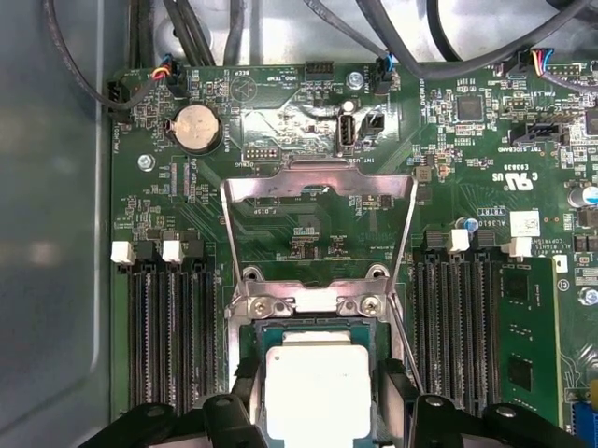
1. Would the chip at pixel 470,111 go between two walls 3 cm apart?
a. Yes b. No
a
